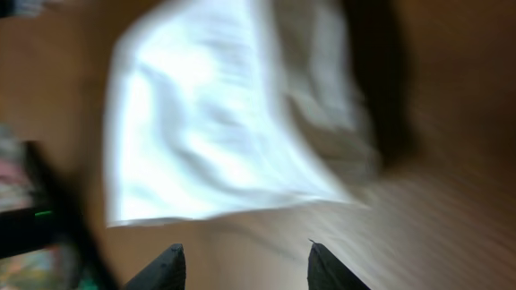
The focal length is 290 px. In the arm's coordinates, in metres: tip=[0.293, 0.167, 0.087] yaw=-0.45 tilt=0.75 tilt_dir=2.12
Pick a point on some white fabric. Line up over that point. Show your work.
White fabric: pixel (236, 117)
Going straight down, the gripper lands at: (350, 211)
Offset right in the image ≈ -0.052 m
Offset up in the image ≈ 0.056 m
Image right, in the arm's axes = (cos(yaw), sin(yaw)) = (cos(-0.45), sin(-0.45)) = (0.900, -0.435)
Image up, in the arm's axes = (-sin(yaw), cos(yaw)) = (0.435, 0.900)
Move = offset right × image right + offset up × image up = -0.052 × (0.900, -0.435) + 0.056 × (0.435, 0.900) = (-0.022, 0.073) m
New position = tip + move = (0.293, 0.167) + (-0.022, 0.073) = (0.271, 0.240) m
Distance to move = √((-0.022)² + 0.073²) = 0.076 m
Already lined up (within 0.02 m)? 0.076 ≥ 0.02, so no
